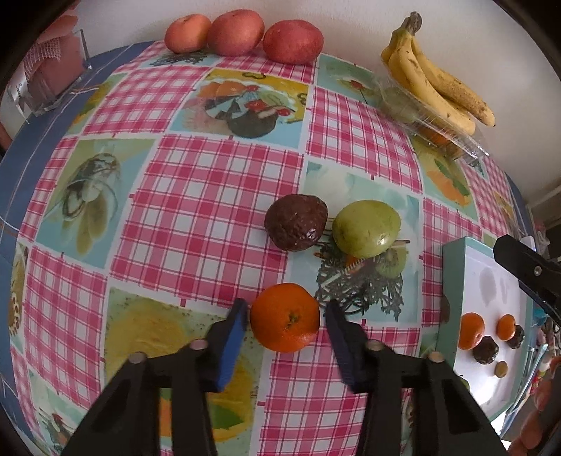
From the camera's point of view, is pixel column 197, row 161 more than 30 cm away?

No

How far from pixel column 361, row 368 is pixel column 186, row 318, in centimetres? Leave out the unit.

9.7

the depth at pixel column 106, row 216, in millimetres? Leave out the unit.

114

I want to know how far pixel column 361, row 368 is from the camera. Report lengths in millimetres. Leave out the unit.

66

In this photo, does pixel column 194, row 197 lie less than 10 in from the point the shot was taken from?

Yes

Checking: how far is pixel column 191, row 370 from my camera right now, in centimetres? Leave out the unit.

6.0

